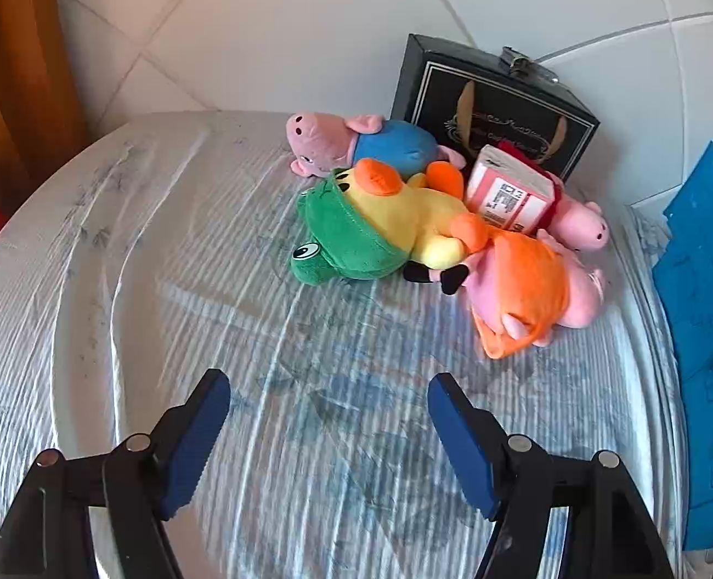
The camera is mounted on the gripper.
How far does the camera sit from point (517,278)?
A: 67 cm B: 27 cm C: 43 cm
B
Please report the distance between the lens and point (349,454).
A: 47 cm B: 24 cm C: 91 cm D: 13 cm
B
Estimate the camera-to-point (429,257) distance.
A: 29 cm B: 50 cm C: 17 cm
A
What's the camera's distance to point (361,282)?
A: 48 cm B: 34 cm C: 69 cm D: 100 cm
B
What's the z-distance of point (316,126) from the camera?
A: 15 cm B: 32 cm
B
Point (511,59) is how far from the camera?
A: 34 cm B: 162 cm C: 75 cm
A
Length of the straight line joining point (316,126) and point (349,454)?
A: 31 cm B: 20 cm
A
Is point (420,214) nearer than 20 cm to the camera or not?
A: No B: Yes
A
